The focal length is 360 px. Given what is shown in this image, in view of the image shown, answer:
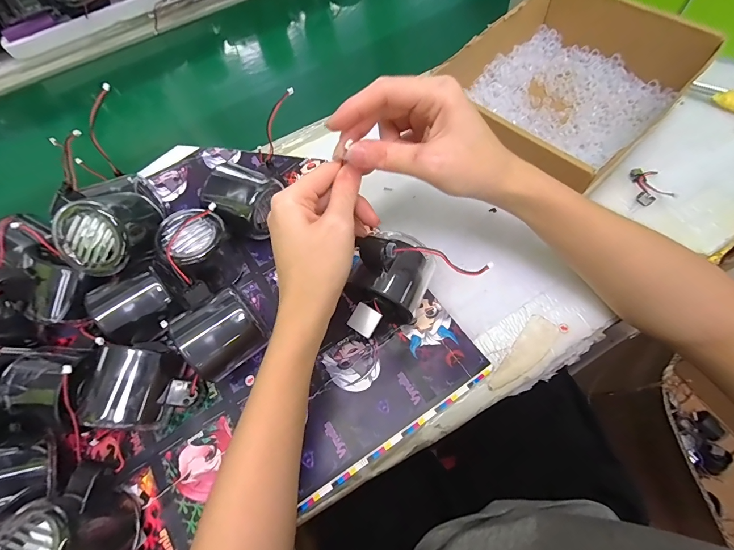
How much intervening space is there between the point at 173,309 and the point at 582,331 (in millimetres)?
331

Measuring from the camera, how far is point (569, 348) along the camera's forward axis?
28.4 cm

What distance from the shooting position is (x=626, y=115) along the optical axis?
35.7 cm

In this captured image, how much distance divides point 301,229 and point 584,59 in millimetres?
383

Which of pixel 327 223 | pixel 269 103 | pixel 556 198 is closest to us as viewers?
pixel 327 223

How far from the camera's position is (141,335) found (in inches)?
11.37

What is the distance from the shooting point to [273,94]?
745 millimetres

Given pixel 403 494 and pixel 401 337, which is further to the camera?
pixel 403 494

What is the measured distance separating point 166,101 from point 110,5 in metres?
0.196

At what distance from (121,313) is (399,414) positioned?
0.748 feet

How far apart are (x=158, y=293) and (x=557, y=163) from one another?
322 mm

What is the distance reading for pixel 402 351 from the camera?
288 mm

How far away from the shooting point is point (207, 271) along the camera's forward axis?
0.311 meters

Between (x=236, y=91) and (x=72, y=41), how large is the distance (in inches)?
10.46

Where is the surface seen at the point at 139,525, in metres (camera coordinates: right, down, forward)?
(-0.159, 0.175, 0.250)

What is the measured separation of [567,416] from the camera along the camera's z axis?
20.10 inches

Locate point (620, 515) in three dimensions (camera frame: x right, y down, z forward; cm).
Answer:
(29.4, 27.9, 41.6)

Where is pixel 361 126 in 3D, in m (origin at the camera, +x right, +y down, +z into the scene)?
(-0.004, -0.096, 0.232)

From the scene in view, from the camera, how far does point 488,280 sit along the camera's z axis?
306mm

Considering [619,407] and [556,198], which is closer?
[556,198]

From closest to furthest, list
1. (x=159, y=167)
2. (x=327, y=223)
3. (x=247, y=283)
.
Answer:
(x=327, y=223), (x=247, y=283), (x=159, y=167)

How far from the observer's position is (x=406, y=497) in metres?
0.475

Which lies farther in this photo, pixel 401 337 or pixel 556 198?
pixel 401 337
